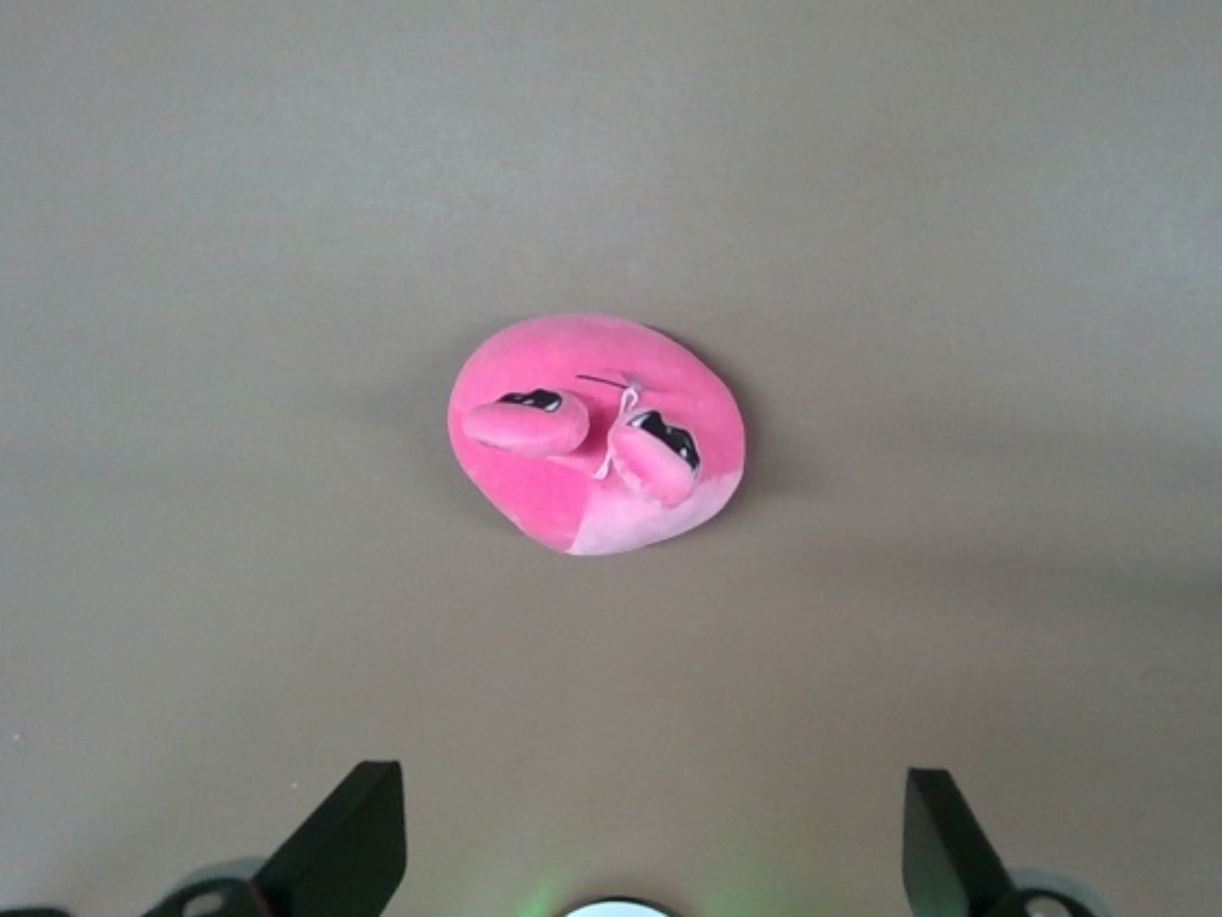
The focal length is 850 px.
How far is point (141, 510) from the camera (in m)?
0.640
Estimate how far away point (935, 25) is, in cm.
52.9
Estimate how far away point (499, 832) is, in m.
0.691
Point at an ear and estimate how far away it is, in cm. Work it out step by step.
Location: (534, 424)
Opposite edges: (464, 422), (589, 422)
Span in the image = 589 − 464 = 125 px
Real span ≈ 6.4 cm
Depth = focal length × real span ÷ span in the image = 850 × 6.4 ÷ 125 = 43.5 cm
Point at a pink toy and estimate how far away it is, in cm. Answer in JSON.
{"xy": [593, 426], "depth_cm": 45.3}
